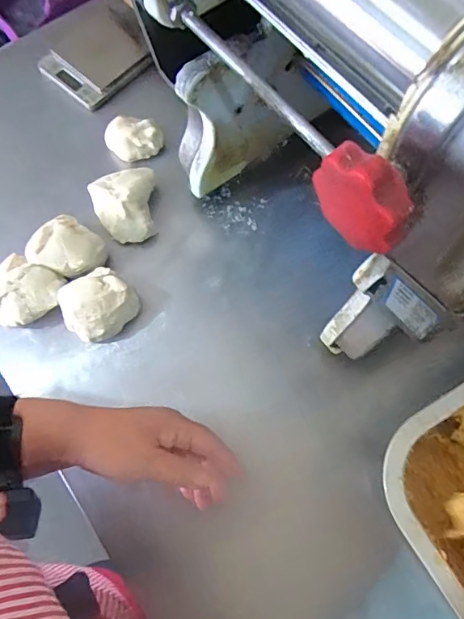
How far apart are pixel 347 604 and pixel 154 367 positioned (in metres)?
0.28

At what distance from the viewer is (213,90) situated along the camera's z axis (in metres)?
0.41

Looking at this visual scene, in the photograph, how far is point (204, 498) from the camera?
16.46 inches

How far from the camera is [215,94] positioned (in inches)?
16.21

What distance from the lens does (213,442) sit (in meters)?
0.40

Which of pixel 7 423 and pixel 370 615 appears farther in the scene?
pixel 370 615

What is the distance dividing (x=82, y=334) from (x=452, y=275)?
0.36 m

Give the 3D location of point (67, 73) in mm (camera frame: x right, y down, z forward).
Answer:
(-208, -299, 612)

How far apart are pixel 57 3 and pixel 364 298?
61.5 cm

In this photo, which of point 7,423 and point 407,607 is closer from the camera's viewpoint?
point 7,423

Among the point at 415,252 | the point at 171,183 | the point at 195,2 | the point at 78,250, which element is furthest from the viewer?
the point at 171,183

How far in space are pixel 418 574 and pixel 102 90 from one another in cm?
62.5

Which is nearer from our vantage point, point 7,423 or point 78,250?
point 7,423

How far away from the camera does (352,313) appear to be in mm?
419

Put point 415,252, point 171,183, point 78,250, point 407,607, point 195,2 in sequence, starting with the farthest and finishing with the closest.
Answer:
point 171,183 > point 78,250 > point 407,607 > point 195,2 > point 415,252

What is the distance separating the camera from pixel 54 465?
1.211 ft

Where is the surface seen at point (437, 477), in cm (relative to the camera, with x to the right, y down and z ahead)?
(16.4, 13.3, 38.5)

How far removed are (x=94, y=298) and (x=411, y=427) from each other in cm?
30.7

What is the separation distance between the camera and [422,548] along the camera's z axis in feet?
0.98

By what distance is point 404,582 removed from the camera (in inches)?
16.39

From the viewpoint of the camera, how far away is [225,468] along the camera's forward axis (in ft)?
1.35

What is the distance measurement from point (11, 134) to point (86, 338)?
335mm

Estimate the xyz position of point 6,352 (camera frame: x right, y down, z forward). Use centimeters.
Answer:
(-24.1, 4.6, 51.6)
